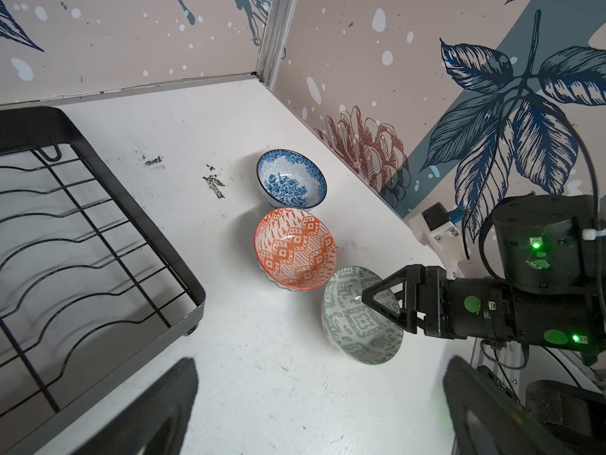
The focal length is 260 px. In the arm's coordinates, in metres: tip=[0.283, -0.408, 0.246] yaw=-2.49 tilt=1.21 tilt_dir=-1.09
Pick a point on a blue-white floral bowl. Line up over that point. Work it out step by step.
Blue-white floral bowl: pixel (291, 179)
Where the gripper would land: (225, 426)
Gap right in the image ≈ 0.039 m
Gap up in the image ≈ 0.334 m
Image right, in the arm's axes = (cos(yaw), sin(yaw)) = (cos(-2.49), sin(-2.49)) = (-0.795, -0.606)
Image up, in the arm's axes = (-sin(yaw), cos(yaw)) = (0.606, -0.795)
Move = gap right · image right + gap up · image up = 0.039 · (-0.795, -0.606) + 0.334 · (0.606, -0.795) = (0.171, -0.289) m
Goal = tip + move = (0.283, -0.408) + (0.171, -0.289) = (0.454, -0.697) m
Distance to move = √(0.171² + (-0.289)²) = 0.336 m
Already lined up (within 0.02 m)? 0.336 ≥ 0.02, so no
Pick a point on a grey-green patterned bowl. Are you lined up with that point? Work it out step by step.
Grey-green patterned bowl: pixel (367, 337)
Where the gripper would land: (225, 426)
Gap right in the image ≈ 0.169 m
Gap up in the image ≈ 0.094 m
Image right, in the arm's axes = (cos(yaw), sin(yaw)) = (cos(-2.49), sin(-2.49)) = (-0.795, -0.606)
Image up, in the arm's axes = (-sin(yaw), cos(yaw)) = (0.606, -0.795)
Move = gap right · image right + gap up · image up = 0.169 · (-0.795, -0.606) + 0.094 · (0.606, -0.795) = (-0.077, -0.177) m
Goal = tip + move = (0.283, -0.408) + (-0.077, -0.177) = (0.206, -0.585) m
Distance to move = √((-0.077)² + (-0.177)²) = 0.193 m
Lined up (within 0.02 m)? 0.193 ≥ 0.02, so no
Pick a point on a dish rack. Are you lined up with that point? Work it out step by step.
Dish rack: pixel (79, 291)
Where the gripper would land: (225, 426)
Gap right in the image ≈ -0.163 m
Gap up in the image ≈ 0.094 m
Image right, in the arm's axes = (cos(yaw), sin(yaw)) = (cos(-2.49), sin(-2.49)) = (-0.795, -0.606)
Image up, in the arm's axes = (-sin(yaw), cos(yaw)) = (0.606, -0.795)
Move = gap right · image right + gap up · image up = -0.163 · (-0.795, -0.606) + 0.094 · (0.606, -0.795) = (0.187, 0.024) m
Goal = tip + move = (0.283, -0.408) + (0.187, 0.024) = (0.470, -0.384) m
Distance to move = √(0.187² + 0.024²) = 0.189 m
Lined up (within 0.02 m)? 0.189 ≥ 0.02, so no
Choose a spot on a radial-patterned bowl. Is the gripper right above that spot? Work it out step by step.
Radial-patterned bowl: pixel (294, 240)
Where the gripper would land: (225, 426)
Gap right in the image ≈ 0.051 m
Gap up in the image ≈ 0.210 m
Image right, in the arm's axes = (cos(yaw), sin(yaw)) = (cos(-2.49), sin(-2.49)) = (-0.795, -0.606)
Image up, in the arm's axes = (-sin(yaw), cos(yaw)) = (0.606, -0.795)
Move = gap right · image right + gap up · image up = 0.051 · (-0.795, -0.606) + 0.210 · (0.606, -0.795) = (0.087, -0.198) m
Goal = tip + move = (0.283, -0.408) + (0.087, -0.198) = (0.370, -0.606) m
Distance to move = √(0.087² + (-0.198)²) = 0.216 m
Lined up (within 0.02 m)? 0.216 ≥ 0.02, so no
